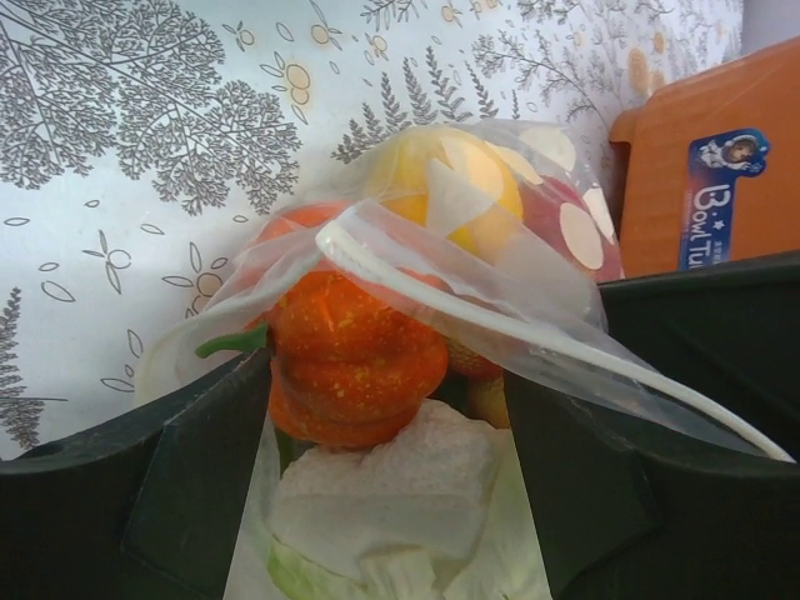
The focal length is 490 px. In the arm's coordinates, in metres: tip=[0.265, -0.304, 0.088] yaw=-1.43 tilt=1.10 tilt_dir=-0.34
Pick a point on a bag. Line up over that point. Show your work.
Bag: pixel (398, 490)
Where the gripper would land: (385, 363)
Gap right in the image: about 0.006 m
Gap up in the image: about -0.040 m
Image right, in the arm's axes = (cos(yaw), sin(yaw)) = (cos(-1.43), sin(-1.43)) = (0.140, -0.990)
Image up, in the arm's axes = (-sin(yaw), cos(yaw)) = (0.990, 0.140)
Move = gap right * image right + gap up * image up = 0.006 * (0.140, -0.990) + (-0.040) * (0.990, 0.140) = (-0.039, -0.012) m
Target = tip + move = (0.265, -0.304) + (-0.039, -0.012) = (0.226, -0.316) m
Distance to move = sqrt((-0.039)^2 + (-0.012)^2) = 0.041 m
Lined up to begin with (within 0.02 m)? 0.041 >= 0.02, so no
